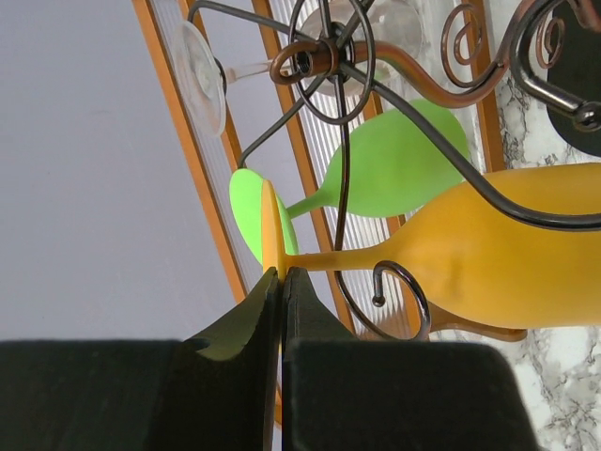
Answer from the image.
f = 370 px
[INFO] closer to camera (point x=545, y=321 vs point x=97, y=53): Point x=545, y=321.
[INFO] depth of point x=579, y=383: 45 cm.
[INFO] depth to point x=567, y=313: 15 cm.
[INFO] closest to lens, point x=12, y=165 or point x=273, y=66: Point x=273, y=66.
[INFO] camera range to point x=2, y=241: 43 cm.
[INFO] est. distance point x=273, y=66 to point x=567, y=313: 15 cm.
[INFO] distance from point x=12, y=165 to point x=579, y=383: 74 cm.
